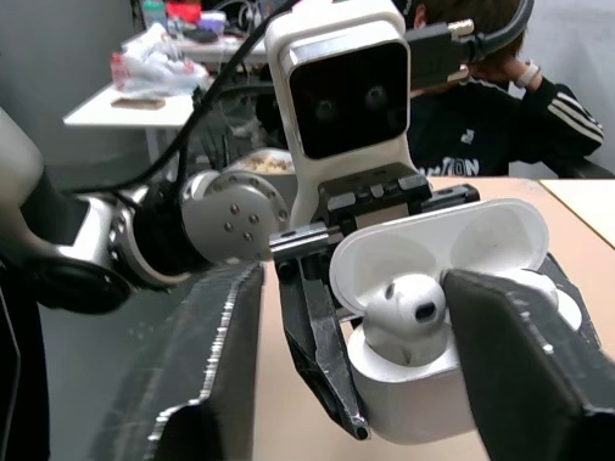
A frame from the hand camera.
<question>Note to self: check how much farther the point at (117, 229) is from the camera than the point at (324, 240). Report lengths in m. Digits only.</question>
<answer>0.148</answer>
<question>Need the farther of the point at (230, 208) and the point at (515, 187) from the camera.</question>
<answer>point at (515, 187)</answer>
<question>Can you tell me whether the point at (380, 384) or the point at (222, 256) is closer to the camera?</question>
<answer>point at (380, 384)</answer>
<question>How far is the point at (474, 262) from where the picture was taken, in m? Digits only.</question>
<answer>0.113</answer>
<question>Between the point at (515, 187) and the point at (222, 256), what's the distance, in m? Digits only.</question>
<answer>0.512</answer>
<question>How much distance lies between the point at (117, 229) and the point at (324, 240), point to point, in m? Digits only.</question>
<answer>0.193</answer>
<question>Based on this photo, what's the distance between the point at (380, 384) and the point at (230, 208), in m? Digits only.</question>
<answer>0.176</answer>
